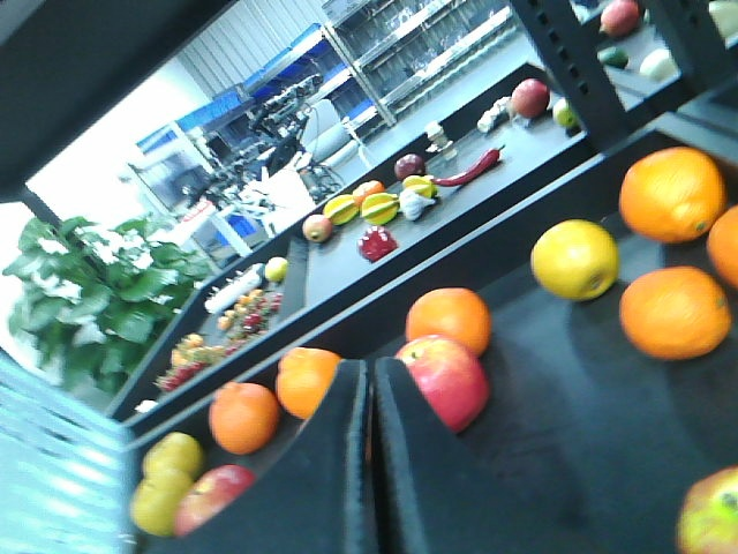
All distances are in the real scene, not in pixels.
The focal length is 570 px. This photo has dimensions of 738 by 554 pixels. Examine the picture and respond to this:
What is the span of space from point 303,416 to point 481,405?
0.889 feet

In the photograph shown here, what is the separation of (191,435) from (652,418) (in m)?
0.700

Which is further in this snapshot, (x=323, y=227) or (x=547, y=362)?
(x=323, y=227)

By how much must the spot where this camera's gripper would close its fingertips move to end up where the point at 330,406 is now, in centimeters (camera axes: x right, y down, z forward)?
(-0.7, -0.6, -2.4)

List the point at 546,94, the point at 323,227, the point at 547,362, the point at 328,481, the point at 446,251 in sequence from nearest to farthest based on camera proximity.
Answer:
the point at 328,481 → the point at 547,362 → the point at 446,251 → the point at 546,94 → the point at 323,227

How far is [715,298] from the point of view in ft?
1.423

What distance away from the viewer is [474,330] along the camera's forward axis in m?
0.616

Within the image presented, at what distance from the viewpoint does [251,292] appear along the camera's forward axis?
4.955 feet

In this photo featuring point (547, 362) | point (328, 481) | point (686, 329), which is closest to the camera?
point (328, 481)

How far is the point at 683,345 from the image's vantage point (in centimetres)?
43.4

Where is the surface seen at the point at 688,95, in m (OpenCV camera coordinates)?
(0.407, -0.214, 0.744)

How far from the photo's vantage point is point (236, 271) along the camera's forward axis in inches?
66.93

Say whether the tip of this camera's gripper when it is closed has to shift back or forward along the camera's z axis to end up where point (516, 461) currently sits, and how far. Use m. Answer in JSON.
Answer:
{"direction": "forward", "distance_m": 0.370}

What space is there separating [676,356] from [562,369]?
12.0cm

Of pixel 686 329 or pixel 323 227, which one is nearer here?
pixel 686 329

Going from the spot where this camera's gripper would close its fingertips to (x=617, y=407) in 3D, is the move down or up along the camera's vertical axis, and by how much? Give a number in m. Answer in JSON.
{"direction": "down", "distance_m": 0.086}

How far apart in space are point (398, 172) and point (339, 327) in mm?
667

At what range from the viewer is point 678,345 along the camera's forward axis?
436 millimetres

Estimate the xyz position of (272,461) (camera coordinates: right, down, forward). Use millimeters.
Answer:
(-129, 263, 768)

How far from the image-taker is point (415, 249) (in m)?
0.878

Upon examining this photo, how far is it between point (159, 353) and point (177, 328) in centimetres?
12.1

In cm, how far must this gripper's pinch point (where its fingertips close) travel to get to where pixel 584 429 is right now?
40.4

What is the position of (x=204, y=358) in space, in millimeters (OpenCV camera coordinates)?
(-370, 215, 1296)

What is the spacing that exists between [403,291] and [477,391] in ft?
0.866

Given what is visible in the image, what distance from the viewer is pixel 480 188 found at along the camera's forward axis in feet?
3.575

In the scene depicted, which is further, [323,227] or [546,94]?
[323,227]

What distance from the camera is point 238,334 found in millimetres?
1247
